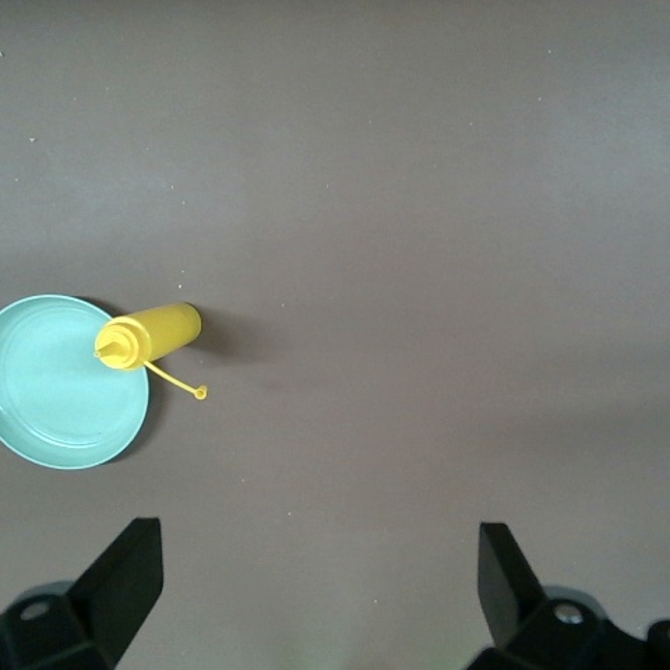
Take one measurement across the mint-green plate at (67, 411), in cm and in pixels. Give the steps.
Physical size ≈ 19.9 cm
Opposite edges: (6, 307), (107, 459)
Size in pixels = √((107 - 6)² + (459 - 307)²) = 182 px
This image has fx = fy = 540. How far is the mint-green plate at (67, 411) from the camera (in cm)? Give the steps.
Depth = focal length · physical size / size in pixels = 540 · 19.9 / 182 = 59.0 cm
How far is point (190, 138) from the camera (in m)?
0.567
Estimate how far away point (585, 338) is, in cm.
58.9
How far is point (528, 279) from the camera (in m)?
0.581
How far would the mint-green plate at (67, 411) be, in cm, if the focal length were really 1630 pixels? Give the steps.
Depth = focal length · physical size / size in pixels = 1630 · 19.9 / 182 = 178.2 cm
